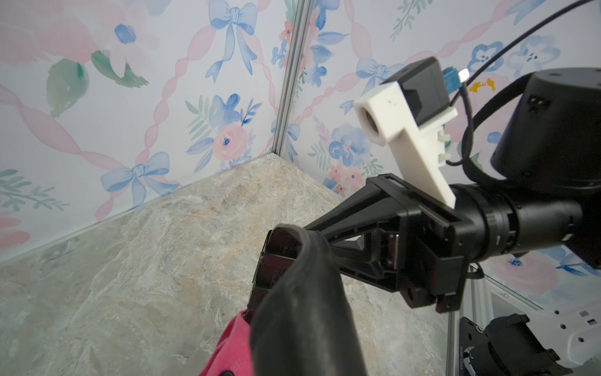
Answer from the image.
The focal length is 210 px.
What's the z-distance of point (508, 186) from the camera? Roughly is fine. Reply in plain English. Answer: Along the camera's viewing axis, point (508, 186) is 6 inches out.
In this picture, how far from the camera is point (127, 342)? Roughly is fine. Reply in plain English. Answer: The distance between the lens and point (127, 342) is 13 inches.
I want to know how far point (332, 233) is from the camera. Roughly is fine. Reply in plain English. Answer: Point (332, 233) sits 6 inches from the camera.
